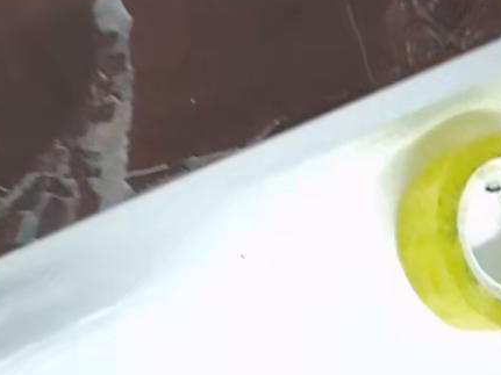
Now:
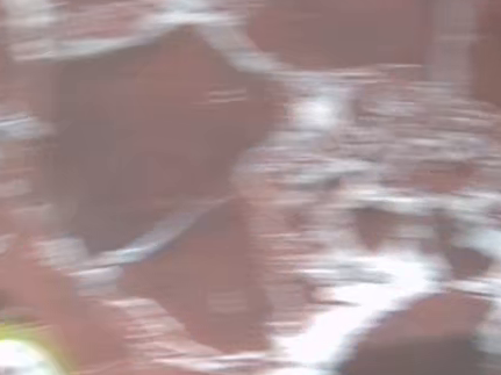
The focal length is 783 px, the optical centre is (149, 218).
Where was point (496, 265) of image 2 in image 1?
out of view
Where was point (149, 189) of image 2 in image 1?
out of view
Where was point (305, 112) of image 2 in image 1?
out of view
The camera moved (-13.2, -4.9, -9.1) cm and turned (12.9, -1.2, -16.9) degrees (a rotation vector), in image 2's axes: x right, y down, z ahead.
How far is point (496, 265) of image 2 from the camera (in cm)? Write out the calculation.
In image 1: out of view, so can't triangulate
Depth by eye ≈ 30.9 cm
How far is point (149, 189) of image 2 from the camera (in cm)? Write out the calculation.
In image 1: out of view, so can't triangulate
Depth by eye ≈ 27.6 cm
